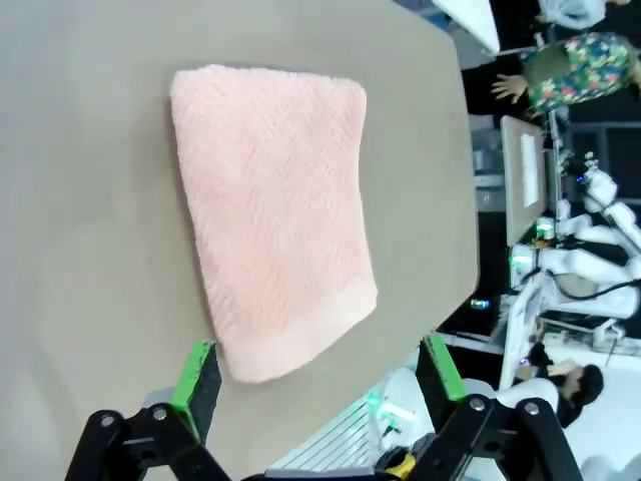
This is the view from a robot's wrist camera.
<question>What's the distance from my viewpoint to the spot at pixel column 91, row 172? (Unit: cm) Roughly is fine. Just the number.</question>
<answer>23</answer>
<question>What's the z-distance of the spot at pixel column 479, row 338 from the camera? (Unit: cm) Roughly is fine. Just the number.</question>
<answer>200</answer>
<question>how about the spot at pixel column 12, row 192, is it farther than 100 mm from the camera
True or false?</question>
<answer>true</answer>
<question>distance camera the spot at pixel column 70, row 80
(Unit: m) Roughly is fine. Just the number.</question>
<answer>0.20</answer>
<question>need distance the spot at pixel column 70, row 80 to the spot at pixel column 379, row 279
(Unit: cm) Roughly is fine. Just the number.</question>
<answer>43</answer>
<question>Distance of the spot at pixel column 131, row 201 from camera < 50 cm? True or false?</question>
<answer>true</answer>
